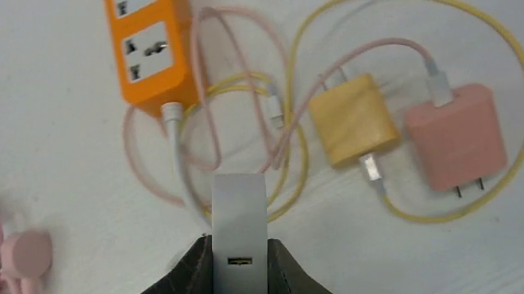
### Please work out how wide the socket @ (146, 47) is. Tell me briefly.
3.3 centimeters or so.

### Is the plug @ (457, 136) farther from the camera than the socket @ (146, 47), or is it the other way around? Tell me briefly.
It's the socket.

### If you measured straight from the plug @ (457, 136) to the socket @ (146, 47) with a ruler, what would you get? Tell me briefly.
Roughly 19.1 centimeters.

